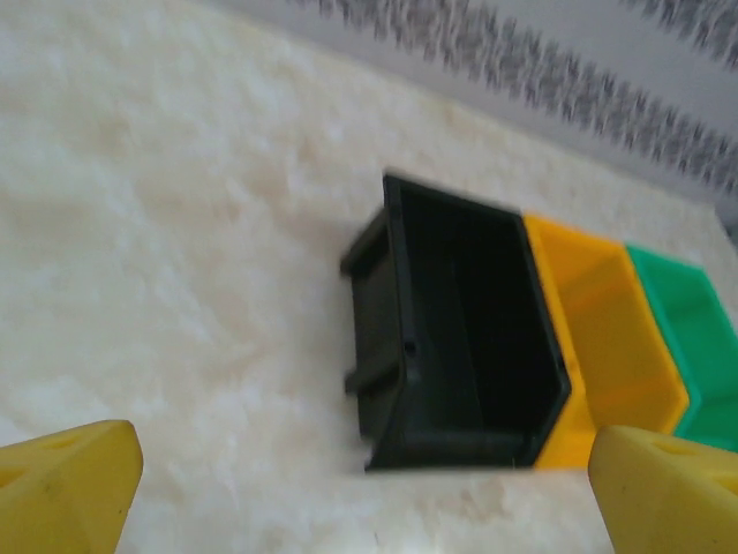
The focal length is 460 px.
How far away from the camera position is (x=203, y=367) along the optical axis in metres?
0.265

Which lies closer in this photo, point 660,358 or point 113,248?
point 113,248

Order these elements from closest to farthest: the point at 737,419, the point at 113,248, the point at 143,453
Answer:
the point at 143,453 < the point at 113,248 < the point at 737,419

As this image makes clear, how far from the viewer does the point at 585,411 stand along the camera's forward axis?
0.382 m

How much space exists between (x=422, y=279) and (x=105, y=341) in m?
0.230

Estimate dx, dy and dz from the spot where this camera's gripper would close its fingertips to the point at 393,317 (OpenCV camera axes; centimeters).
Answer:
(1.8, -1.2, 17.5)

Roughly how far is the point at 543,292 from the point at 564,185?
1.021ft

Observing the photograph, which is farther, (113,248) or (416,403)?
(416,403)

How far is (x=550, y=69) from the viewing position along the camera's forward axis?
19.94 inches

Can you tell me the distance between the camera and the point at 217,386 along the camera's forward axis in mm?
264

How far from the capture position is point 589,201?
0.574 metres

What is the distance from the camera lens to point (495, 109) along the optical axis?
55.0cm

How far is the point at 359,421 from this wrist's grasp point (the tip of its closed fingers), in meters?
0.206

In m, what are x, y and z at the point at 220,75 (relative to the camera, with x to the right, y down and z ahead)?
(-0.120, -0.175, 0.385)

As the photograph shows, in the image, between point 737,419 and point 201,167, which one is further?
point 737,419

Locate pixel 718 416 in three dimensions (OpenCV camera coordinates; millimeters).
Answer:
(321, 121, 402)

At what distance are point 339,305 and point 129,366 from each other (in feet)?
0.463

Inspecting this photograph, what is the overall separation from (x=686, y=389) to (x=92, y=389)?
39.3 centimetres

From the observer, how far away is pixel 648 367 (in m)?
0.346

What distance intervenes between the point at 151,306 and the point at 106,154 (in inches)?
4.56

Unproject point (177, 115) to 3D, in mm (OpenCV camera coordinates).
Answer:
(-141, -126, 345)

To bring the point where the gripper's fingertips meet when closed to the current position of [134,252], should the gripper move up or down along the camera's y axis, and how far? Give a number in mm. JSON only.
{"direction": "up", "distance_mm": 52}

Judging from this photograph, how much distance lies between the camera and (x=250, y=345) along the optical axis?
11.20 inches

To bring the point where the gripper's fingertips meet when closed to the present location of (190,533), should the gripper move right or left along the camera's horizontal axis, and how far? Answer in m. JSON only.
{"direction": "left", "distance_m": 0.086}

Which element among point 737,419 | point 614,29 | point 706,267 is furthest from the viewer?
point 706,267

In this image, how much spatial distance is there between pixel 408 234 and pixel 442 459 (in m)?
0.163

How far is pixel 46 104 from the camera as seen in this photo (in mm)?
300
